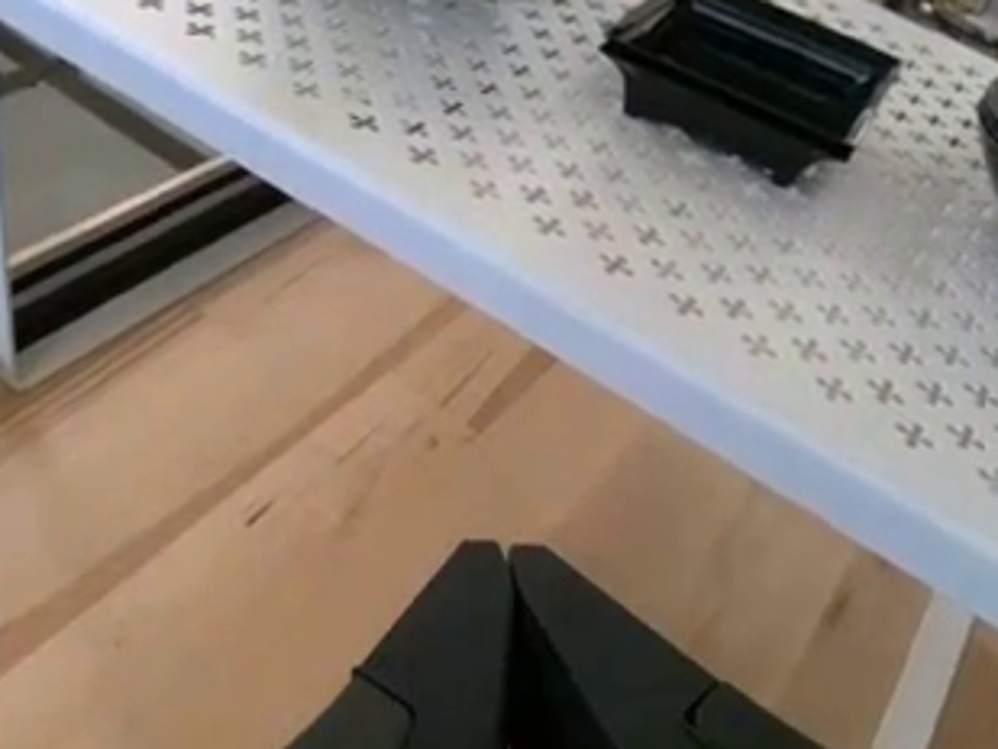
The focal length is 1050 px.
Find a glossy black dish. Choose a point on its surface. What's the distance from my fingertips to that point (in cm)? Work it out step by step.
Where the fingertips would meet: at (521, 602), depth ~ 11.0 cm
Glossy black dish: at (744, 72), depth ~ 25.9 cm
Forward = object depth - fingertip depth = 25.9 - 11.0 = 14.9 cm
Right of the fingertips ~ 6.9 cm
Down from the fingertips ~ -10.5 cm
Total distance = sqrt(forward**2 + right**2 + down**2) = sqrt(14.9**2 + 6.9**2 + (-10.5)**2) = 19.5 cm
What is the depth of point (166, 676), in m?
0.292
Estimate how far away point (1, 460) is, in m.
0.332
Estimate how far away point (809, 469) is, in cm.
18.2
